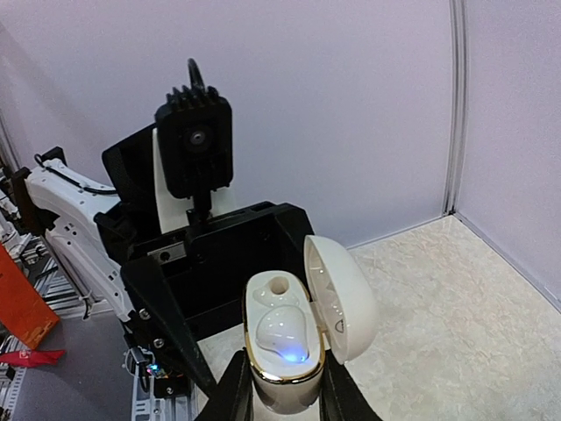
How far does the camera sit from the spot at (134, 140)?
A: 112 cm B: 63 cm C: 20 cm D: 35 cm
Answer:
C
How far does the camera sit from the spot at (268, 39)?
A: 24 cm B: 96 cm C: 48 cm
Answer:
C
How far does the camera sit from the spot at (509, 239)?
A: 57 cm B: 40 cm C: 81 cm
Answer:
A
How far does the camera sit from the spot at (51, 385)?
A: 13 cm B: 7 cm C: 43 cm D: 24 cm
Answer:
C
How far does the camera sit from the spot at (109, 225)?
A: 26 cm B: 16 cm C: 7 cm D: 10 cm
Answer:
A
